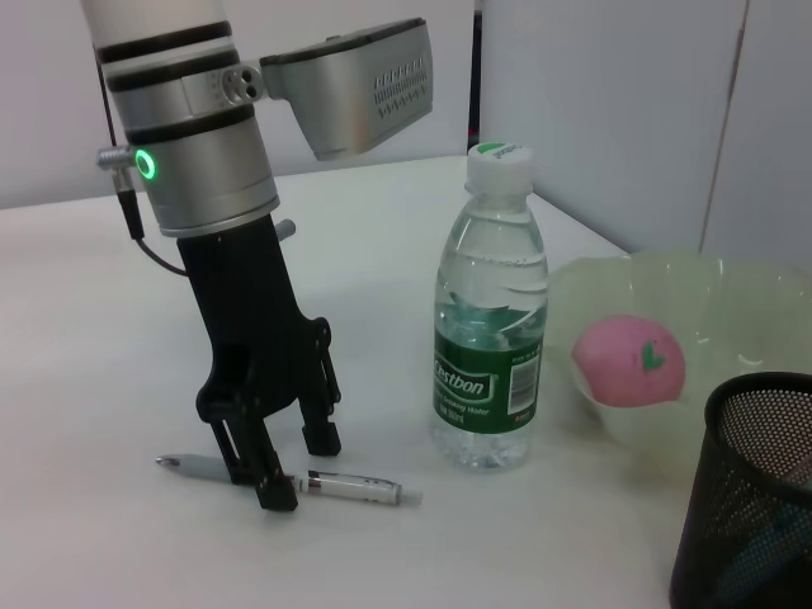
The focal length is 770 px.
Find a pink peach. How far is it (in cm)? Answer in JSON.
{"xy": [628, 359], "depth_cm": 44.7}
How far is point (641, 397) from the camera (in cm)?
44.4
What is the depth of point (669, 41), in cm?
61.0
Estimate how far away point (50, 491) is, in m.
0.419
